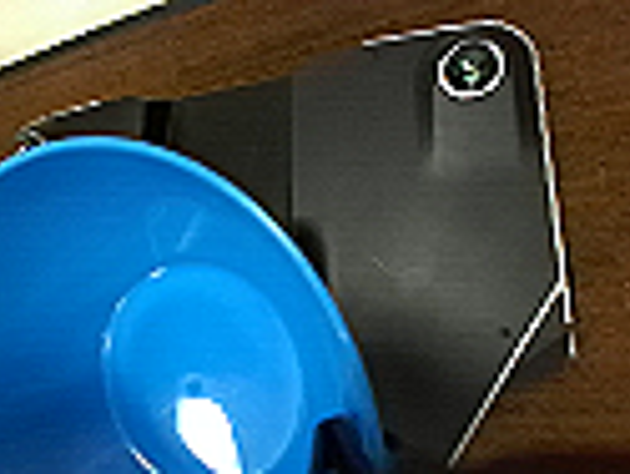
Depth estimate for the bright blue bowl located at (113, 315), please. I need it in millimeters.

It's roughly 189 mm from the lens.

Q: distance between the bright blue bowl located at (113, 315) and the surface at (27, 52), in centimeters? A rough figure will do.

I'd say 88 cm.

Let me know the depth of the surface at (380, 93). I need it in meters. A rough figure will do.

0.45 m, roughly.

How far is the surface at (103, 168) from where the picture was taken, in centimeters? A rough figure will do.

14 cm or so.

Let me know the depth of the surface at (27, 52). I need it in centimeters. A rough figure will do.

Somewhere near 83 cm.

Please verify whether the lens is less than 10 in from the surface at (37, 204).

yes

